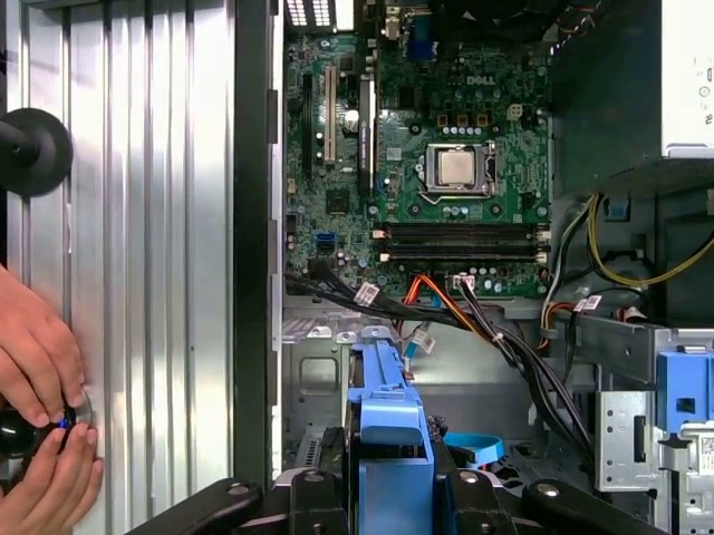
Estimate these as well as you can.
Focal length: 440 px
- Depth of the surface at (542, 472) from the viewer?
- Roughly 37.5 cm.
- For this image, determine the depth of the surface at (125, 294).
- Roughly 42.6 cm.
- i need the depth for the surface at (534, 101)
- Roughly 41.1 cm.
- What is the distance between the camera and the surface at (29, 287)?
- Roughly 42.7 cm.
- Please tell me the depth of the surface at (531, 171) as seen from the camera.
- Roughly 41.1 cm.
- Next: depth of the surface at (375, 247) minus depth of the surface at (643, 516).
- Roughly 11.6 cm.
